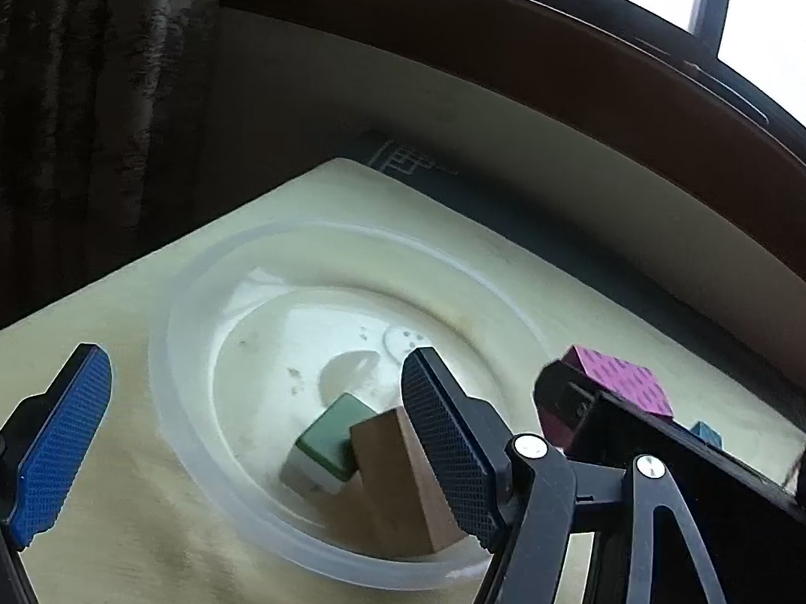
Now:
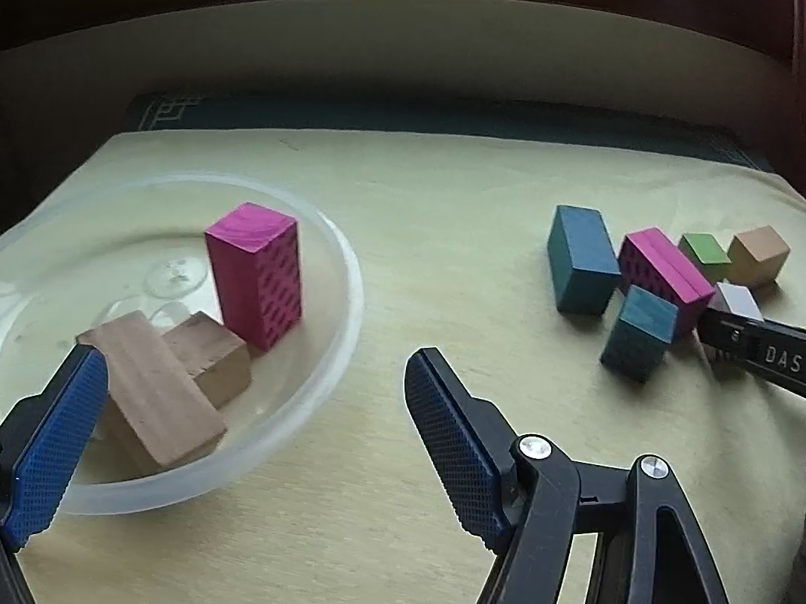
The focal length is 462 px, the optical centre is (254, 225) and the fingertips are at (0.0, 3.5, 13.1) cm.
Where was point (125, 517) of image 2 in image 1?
[338, 584]
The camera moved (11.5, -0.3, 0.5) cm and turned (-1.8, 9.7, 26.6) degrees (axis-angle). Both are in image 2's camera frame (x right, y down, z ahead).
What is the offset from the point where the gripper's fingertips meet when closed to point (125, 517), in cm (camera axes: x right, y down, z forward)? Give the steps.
Same point in image 1: (338, 584)
Lens distortion: too large to triangulate
Estimated depth ≈ 14.6 cm
Right of the camera ≈ -4.9 cm
Down from the camera ≈ 11.2 cm
Offset = (right, down, depth) - fingertips = (-4.9, 11.2, 14.6) - (0.0, 3.5, 13.1) = (-4.9, 7.7, 1.5) cm
Between the fingers? no
